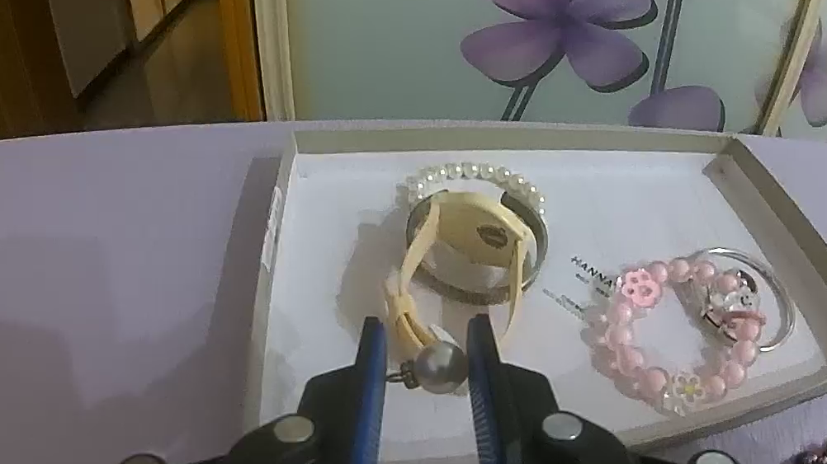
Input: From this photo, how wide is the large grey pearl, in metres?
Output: 0.013 meters
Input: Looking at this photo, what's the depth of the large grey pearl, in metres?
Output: 0.117 meters
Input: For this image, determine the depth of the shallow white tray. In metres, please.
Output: 0.288 meters
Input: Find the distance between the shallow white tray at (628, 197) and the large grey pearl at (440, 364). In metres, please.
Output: 0.212 meters
